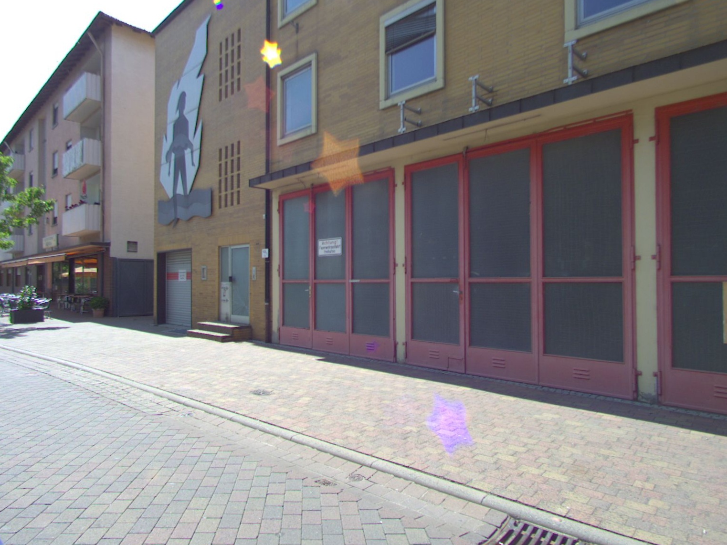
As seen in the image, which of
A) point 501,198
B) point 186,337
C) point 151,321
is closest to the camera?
point 501,198

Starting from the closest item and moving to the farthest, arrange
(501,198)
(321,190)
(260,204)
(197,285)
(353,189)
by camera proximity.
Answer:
(501,198) → (353,189) → (321,190) → (260,204) → (197,285)

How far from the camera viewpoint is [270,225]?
1135cm

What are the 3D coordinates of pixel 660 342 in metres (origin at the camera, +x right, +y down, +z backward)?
(3.47, 0.80, -5.81)

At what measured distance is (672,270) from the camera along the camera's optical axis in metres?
5.69

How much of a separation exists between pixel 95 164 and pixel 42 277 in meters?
13.9

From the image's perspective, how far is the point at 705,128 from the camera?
554 centimetres

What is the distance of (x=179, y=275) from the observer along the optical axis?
1550 cm

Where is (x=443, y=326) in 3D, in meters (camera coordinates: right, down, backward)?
(1.29, 0.86, -7.92)

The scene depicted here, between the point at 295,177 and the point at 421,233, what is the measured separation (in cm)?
330

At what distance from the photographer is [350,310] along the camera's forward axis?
9372mm

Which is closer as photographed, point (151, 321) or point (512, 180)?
point (512, 180)

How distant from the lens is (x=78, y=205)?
913 inches

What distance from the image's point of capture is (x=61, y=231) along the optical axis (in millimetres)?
25392

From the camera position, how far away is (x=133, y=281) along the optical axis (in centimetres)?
2027

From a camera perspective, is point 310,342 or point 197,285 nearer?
point 310,342

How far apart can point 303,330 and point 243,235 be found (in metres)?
3.31

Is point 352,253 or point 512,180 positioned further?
point 352,253

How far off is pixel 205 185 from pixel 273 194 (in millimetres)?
3537

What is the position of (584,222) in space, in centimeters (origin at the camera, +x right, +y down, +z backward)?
(288, -63, -641)

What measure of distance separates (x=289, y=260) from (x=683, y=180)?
7.55 m

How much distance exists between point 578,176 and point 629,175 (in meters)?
0.64

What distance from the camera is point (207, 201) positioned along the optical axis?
44.1 ft
